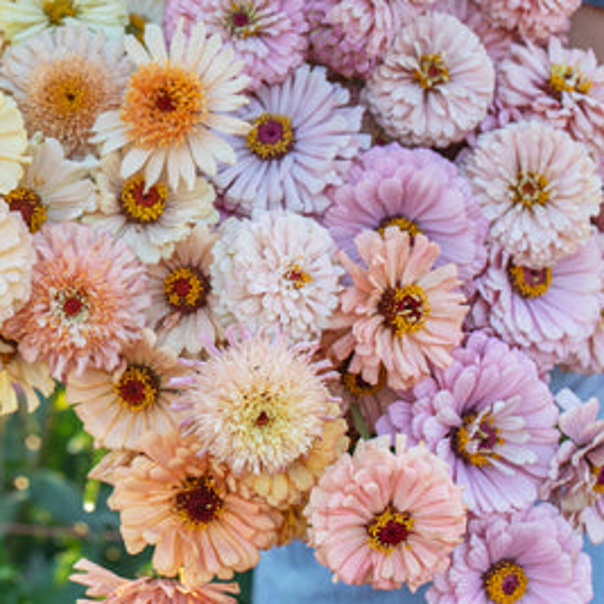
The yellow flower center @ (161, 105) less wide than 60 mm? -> Yes
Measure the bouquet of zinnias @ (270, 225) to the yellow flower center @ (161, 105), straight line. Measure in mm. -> 83
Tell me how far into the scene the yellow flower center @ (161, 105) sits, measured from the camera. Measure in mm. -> 833
